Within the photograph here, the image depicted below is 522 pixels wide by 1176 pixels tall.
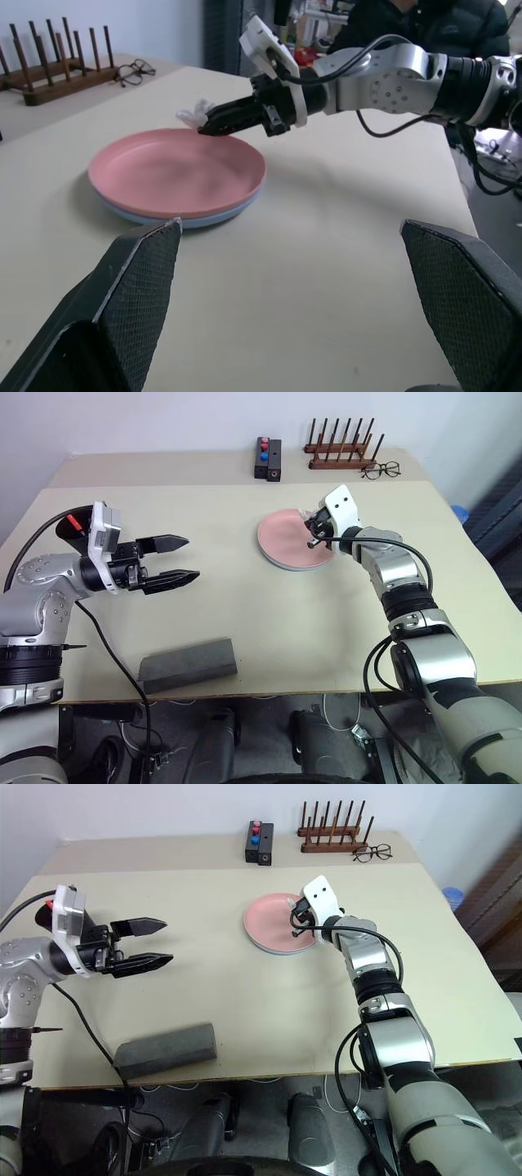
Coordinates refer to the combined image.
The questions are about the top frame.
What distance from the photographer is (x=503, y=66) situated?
314mm

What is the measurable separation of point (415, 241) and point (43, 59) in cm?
74.5

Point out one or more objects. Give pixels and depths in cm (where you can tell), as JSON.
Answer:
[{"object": "dark jacket", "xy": [408, 25]}, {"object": "light blue plate", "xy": [202, 221], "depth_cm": 31.5}]

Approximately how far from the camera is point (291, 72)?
325 mm

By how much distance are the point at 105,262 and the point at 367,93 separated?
1.117 ft

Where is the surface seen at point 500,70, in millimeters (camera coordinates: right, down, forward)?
(237, -126, 315)

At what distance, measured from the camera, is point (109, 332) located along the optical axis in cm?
6.0

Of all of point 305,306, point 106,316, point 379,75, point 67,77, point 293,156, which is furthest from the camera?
point 67,77

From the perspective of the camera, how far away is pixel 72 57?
721 mm

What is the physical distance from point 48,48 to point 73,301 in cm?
83.5

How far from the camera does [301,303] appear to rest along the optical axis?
264 mm

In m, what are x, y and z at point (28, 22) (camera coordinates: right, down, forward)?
(-0.463, -0.350, 0.638)

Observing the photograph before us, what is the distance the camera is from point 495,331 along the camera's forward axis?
0.202 ft

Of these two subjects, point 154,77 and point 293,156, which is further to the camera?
point 154,77

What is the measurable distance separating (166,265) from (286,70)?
279 millimetres

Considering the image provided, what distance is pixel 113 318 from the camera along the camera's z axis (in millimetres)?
61

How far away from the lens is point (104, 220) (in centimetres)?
32.0

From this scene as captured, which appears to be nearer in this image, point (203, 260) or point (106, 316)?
point (106, 316)
